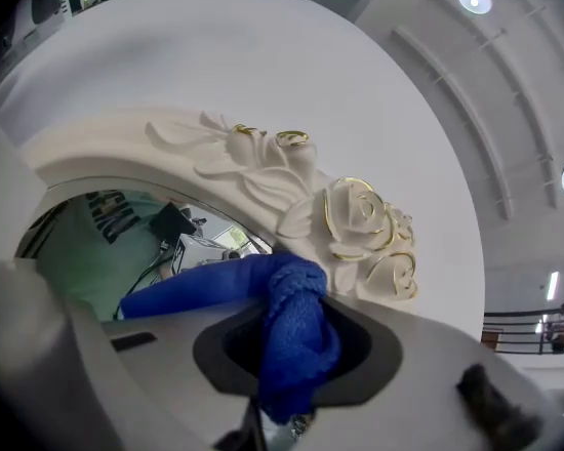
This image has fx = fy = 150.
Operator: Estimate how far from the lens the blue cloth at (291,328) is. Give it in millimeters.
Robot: 75 mm, roughly.
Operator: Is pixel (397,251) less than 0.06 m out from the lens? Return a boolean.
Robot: false
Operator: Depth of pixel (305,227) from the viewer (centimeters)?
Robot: Pixel (305,227) sits about 8.9 cm away.
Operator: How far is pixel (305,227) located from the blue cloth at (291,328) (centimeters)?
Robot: The distance is about 5.6 cm.
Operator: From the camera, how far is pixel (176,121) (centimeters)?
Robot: About 7.9 cm from the camera.
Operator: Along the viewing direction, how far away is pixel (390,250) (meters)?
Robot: Roughly 0.089 m.
